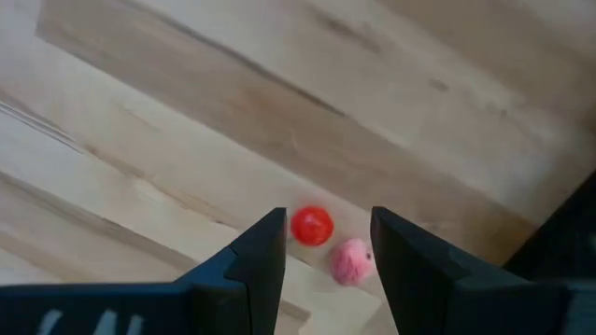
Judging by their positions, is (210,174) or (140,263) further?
(140,263)

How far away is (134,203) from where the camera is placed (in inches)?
7.52

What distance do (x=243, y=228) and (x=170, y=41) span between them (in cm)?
11.4

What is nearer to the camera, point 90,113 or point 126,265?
point 90,113

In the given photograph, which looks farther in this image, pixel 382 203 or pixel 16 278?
pixel 16 278

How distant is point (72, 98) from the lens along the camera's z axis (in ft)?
0.56

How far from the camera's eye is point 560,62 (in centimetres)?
15.4

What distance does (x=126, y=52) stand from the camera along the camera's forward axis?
0.527 feet

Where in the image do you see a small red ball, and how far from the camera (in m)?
(312, 226), 0.181 m

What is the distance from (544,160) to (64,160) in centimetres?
28.2

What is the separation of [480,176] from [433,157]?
3.2 cm

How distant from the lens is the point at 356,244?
0.19 metres

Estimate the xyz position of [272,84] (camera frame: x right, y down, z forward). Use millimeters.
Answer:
(-14, -44, 163)

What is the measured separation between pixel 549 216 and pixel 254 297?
20.5 centimetres

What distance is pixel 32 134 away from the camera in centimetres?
17.7

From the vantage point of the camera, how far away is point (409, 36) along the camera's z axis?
15.3cm

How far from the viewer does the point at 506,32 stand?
150 mm

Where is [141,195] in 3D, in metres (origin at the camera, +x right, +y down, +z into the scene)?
(-0.097, 0.017, 0.189)
